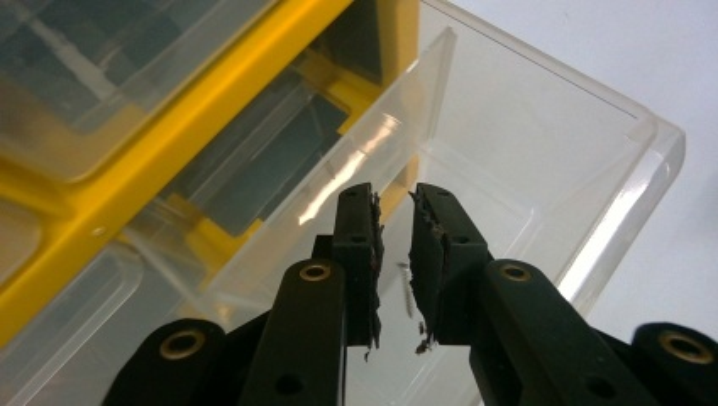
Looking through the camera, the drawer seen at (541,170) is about 15 cm away.
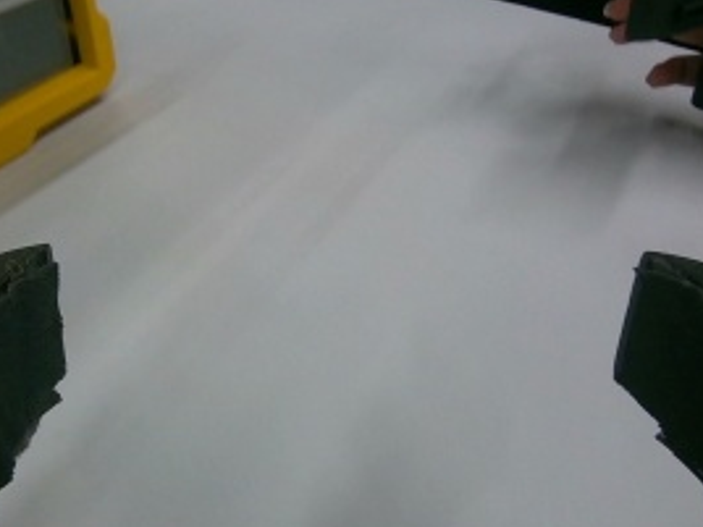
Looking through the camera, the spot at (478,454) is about 22 cm away.
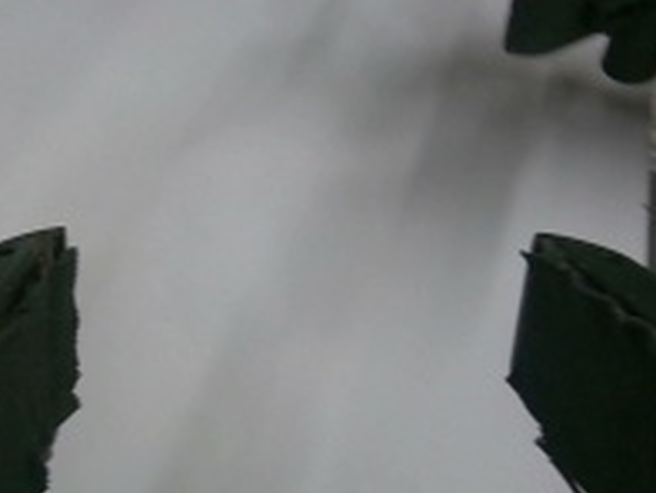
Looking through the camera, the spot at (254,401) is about 23 cm away.
